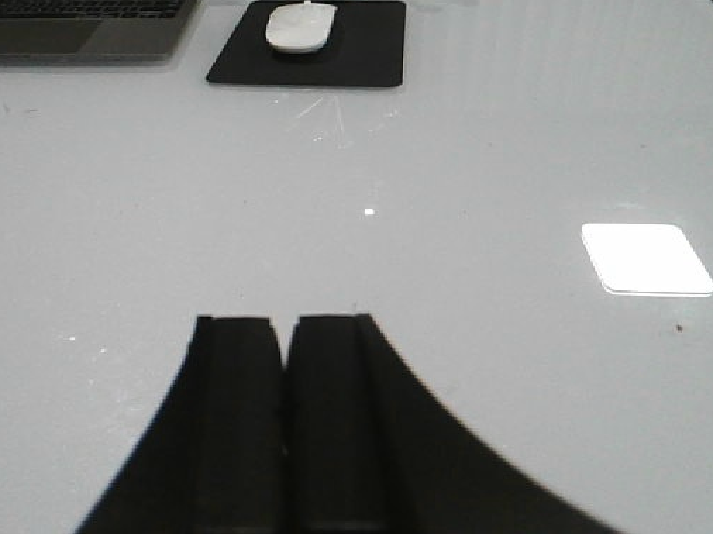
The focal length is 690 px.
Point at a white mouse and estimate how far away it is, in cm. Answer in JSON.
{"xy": [298, 28], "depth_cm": 61.7}
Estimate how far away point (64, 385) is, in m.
0.32
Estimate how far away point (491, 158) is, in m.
0.46
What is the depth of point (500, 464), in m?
0.08
